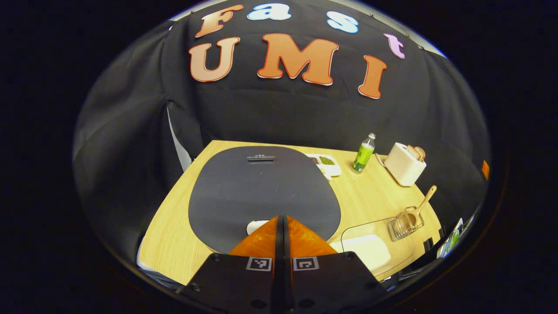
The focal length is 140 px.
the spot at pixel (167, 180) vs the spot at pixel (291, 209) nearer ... The spot at pixel (291, 209).
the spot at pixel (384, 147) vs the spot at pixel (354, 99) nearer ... The spot at pixel (354, 99).
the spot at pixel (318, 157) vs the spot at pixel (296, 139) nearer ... The spot at pixel (318, 157).
